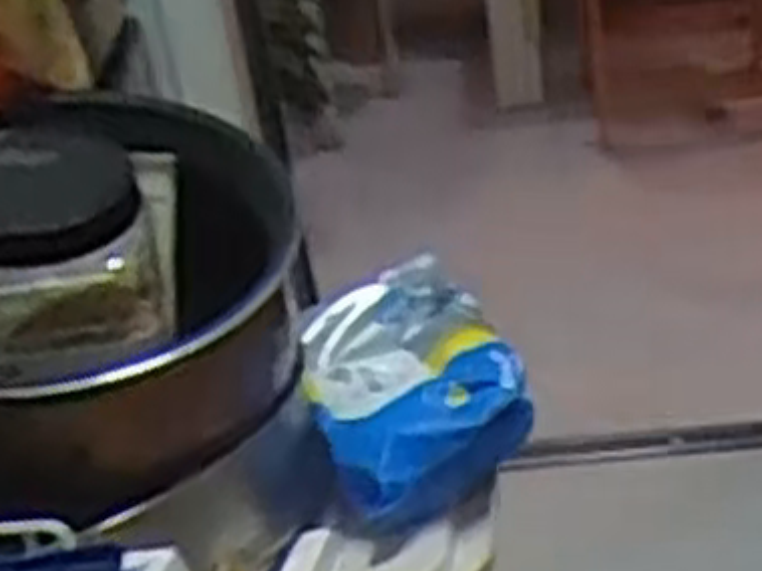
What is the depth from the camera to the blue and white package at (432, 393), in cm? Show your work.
Edge pixels: (356, 285), (464, 502)
Physical span across the view ≈ 12.9 cm
Span in pixels = sqrt((464 - 356)^2 + (502 - 285)^2) = 242 px
Focal length ≈ 1540 px
Depth = focal length * physical span / span in pixels = 1540 * 12.9 / 242 = 82.1 cm
